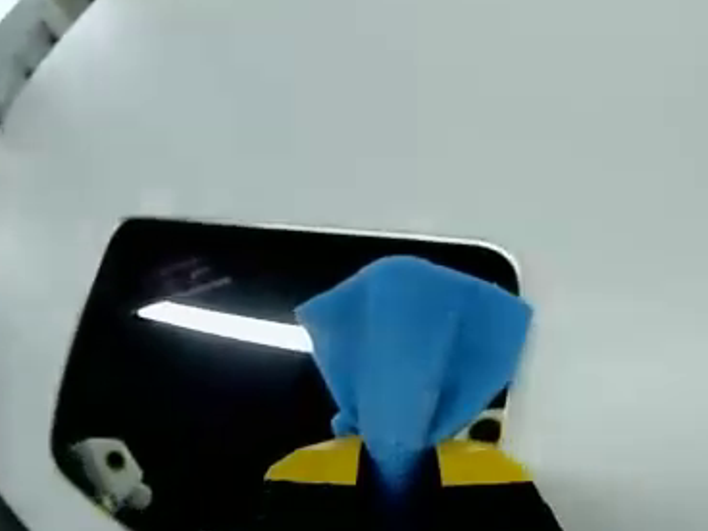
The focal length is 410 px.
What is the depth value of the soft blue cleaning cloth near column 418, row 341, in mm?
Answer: approx. 107 mm
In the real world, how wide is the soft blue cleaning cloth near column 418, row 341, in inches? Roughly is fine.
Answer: approx. 2 in
